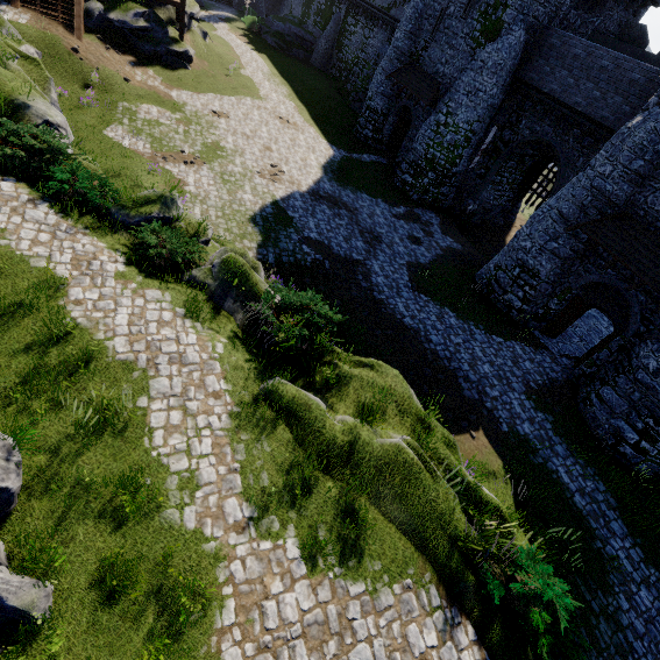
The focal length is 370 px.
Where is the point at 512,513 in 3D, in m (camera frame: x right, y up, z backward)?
(5.19, -5.24, -10.79)

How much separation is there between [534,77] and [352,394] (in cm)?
2352

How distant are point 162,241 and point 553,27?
24.7 metres

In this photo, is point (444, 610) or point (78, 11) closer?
point (444, 610)

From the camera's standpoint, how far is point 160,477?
675 centimetres

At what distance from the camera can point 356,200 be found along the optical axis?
23.2m

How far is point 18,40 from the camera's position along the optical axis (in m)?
17.8

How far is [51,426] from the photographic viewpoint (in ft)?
21.7

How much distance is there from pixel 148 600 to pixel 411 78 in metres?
31.3

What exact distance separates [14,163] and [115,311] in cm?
601

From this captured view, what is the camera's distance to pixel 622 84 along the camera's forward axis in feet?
59.7

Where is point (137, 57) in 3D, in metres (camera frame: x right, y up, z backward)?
(-12.75, 18.06, -24.23)

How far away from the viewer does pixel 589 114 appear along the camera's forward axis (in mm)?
19449

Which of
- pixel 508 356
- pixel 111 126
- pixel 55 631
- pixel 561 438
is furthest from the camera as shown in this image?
pixel 111 126

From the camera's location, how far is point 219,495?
691 centimetres

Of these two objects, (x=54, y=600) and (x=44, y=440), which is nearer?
(x=54, y=600)

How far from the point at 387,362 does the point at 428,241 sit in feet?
37.4

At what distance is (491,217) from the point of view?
93.6 ft

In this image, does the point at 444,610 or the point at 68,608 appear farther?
the point at 444,610

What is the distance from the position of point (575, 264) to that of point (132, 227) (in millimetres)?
18621

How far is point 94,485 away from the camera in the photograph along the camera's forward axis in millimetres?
6249

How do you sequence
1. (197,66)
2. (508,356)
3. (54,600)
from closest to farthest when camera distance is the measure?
1. (54,600)
2. (508,356)
3. (197,66)

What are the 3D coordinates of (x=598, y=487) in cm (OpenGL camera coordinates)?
(972, -569, -1378)
